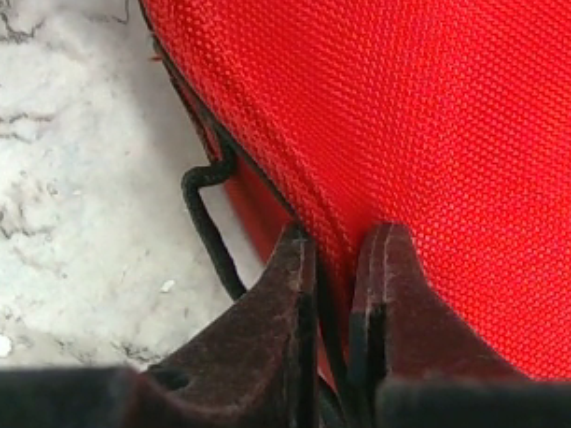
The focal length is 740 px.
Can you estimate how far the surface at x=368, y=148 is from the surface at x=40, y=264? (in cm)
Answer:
My estimate is 12.1 centimetres.
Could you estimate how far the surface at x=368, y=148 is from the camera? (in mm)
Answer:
Looks like 141 millimetres.
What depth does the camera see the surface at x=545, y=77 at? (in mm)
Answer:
About 148 millimetres.
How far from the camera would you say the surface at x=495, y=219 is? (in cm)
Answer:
Roughly 15.0 centimetres.
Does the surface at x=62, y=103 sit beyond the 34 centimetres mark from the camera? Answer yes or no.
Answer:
no
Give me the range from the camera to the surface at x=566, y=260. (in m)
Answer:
The surface at x=566, y=260 sits about 0.155 metres away.
